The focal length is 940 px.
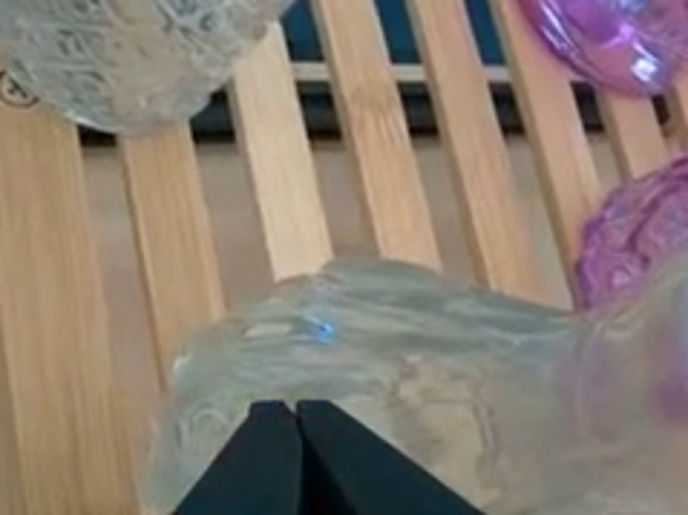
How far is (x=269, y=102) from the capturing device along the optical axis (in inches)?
8.06

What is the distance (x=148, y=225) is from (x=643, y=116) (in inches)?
5.67

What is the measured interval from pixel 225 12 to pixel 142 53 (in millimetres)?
18

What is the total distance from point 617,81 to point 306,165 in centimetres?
9.7

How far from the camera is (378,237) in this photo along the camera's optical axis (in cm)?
21.0

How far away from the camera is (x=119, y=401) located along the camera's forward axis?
0.169 meters

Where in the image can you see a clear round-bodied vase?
(536, 412)

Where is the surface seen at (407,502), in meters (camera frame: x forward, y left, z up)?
(0.079, -0.005, -0.020)

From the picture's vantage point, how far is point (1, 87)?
0.175 metres

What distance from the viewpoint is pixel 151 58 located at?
6.35 inches

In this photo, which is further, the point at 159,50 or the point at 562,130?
the point at 562,130

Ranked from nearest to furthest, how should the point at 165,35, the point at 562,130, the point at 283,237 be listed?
the point at 165,35
the point at 283,237
the point at 562,130

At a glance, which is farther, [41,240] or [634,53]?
[634,53]

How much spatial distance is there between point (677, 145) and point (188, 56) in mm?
156

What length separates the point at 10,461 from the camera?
0.531 feet

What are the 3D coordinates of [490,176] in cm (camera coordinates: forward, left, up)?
(23.1, -3.4, 1.9)

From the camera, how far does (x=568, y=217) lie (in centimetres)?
24.2

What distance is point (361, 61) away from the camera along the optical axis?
0.726ft
